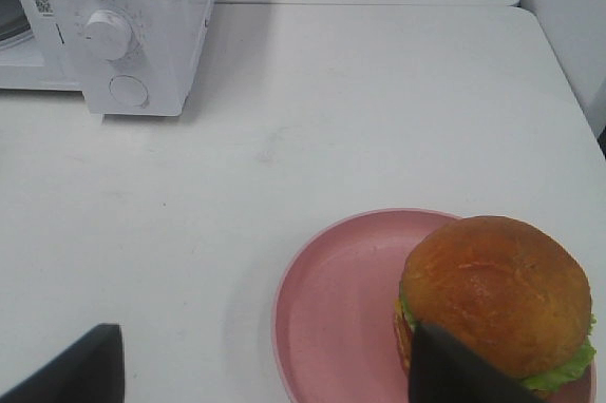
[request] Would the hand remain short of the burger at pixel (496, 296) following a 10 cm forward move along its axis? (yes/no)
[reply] yes
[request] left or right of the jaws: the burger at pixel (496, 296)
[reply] right
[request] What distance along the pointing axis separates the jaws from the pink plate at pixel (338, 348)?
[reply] 21.0 cm
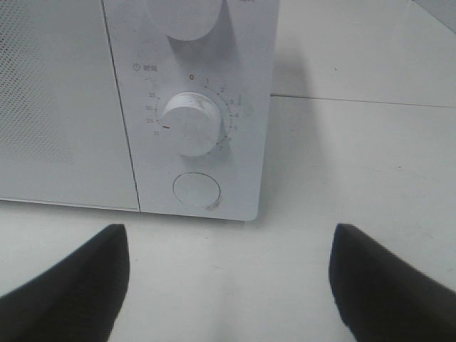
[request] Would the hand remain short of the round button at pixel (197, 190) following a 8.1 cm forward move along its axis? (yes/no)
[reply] yes
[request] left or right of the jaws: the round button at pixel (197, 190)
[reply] left
